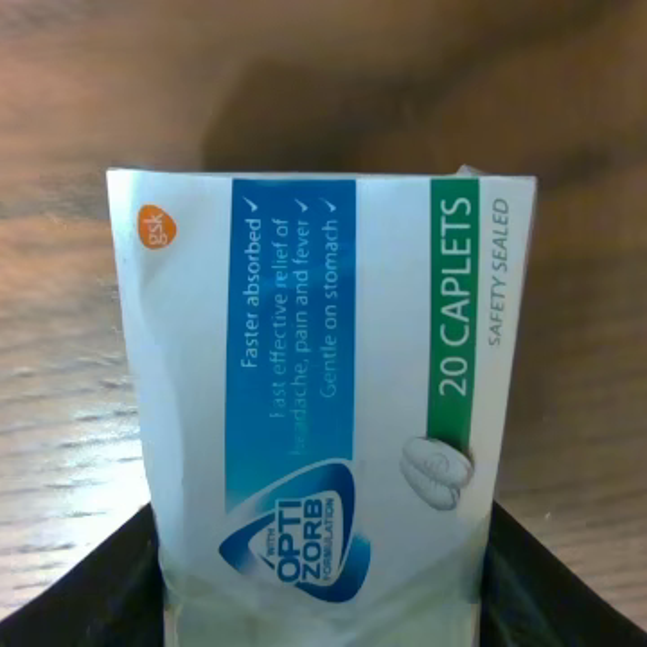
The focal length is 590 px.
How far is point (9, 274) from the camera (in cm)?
10.6
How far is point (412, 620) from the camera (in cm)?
7.4
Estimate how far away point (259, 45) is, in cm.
9.9
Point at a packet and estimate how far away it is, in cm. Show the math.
Position in the image: (320, 288)
Edges: (141, 407), (504, 414)
Size in the image = sqrt((504 - 141)**2 + (414 - 407)**2) = 363 px
Real size ~ 4.3 cm
Distance = focal length * real size / size in the image = 590 * 4.3 / 363 = 7.0 cm
